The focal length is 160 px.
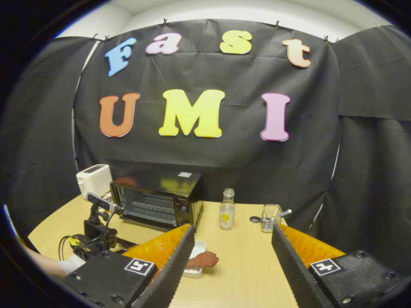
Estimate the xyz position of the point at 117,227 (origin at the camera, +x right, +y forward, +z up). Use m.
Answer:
(-0.376, 0.512, -0.320)

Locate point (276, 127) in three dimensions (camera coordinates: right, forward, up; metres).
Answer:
(0.372, 0.783, 0.168)

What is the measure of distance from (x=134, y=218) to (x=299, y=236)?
0.630 m

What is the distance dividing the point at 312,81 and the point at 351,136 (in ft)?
1.431

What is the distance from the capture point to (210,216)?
2.247 ft

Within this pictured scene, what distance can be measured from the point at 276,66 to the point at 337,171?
2.699 feet

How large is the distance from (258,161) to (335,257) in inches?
31.57

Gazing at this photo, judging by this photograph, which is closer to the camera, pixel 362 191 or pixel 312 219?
pixel 362 191

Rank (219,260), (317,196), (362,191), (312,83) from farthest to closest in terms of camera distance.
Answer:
(317,196) → (312,83) → (362,191) → (219,260)

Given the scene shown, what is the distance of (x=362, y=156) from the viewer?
0.520m

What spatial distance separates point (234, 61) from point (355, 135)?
2.784 feet

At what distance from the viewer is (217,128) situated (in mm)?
831

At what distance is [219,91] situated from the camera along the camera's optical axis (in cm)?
80.7

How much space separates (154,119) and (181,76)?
31.9cm

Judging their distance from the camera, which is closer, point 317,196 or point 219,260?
point 219,260

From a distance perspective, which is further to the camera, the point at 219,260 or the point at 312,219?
the point at 312,219

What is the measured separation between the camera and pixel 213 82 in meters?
0.804

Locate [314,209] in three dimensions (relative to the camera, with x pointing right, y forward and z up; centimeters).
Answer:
(71.1, 81.9, -41.5)

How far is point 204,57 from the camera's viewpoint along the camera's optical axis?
30.75 inches

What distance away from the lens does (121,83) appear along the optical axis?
32.57 inches

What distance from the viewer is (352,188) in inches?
22.18

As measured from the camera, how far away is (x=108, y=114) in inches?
34.45

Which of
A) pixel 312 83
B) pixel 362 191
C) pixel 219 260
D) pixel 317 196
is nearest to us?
pixel 219 260
